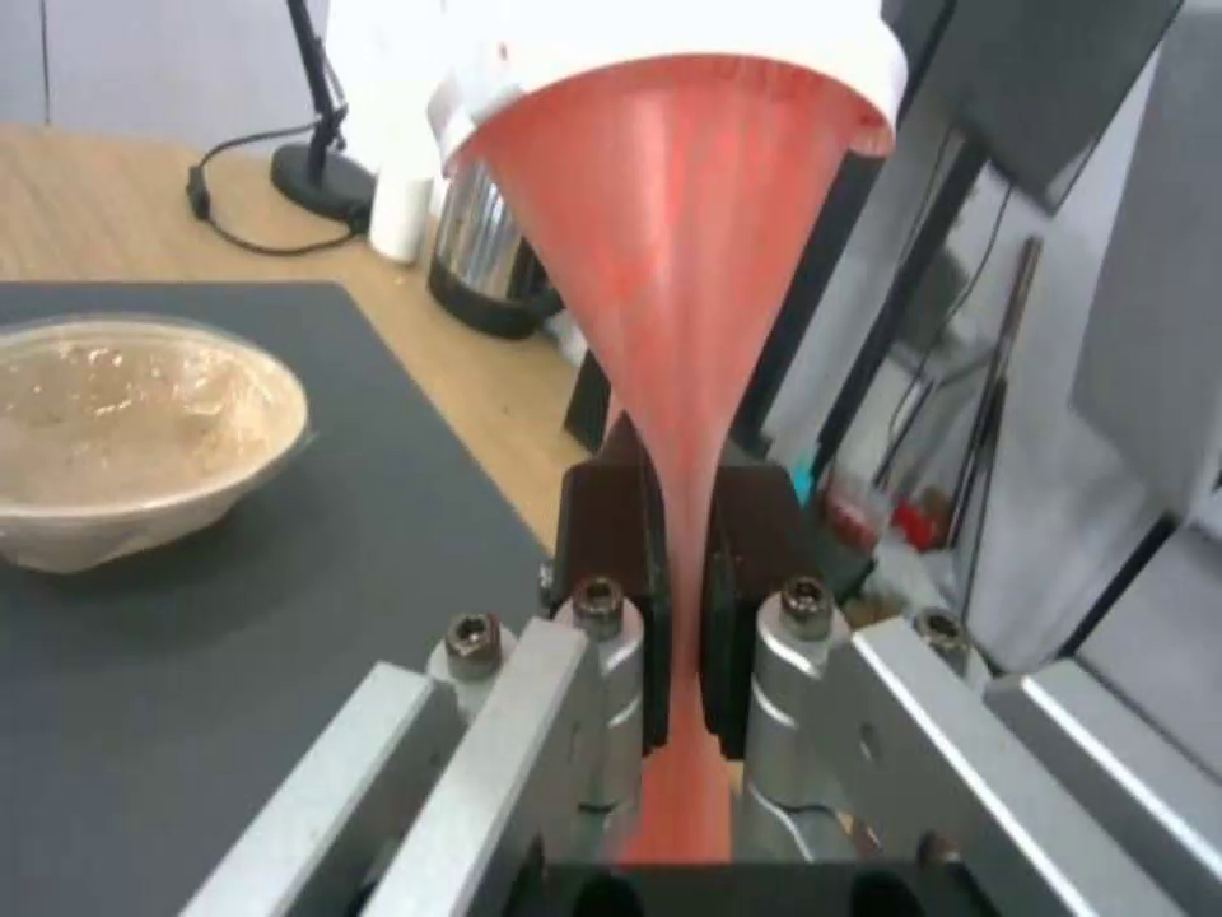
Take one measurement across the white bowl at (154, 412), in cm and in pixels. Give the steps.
Actual span: about 14.4 cm
Edge pixels: (154, 319), (154, 545)
Span in pixels = 545 - 319 = 226 px
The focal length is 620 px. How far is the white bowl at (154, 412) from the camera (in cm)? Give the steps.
Depth = focal length * actual span / span in pixels = 620 * 14.4 / 226 = 39.5 cm
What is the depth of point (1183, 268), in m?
1.204
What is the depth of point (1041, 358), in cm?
235.3
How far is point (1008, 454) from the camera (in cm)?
246.8
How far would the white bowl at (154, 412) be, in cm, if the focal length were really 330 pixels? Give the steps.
Depth = focal length * actual span / span in pixels = 330 * 14.4 / 226 = 21.0 cm
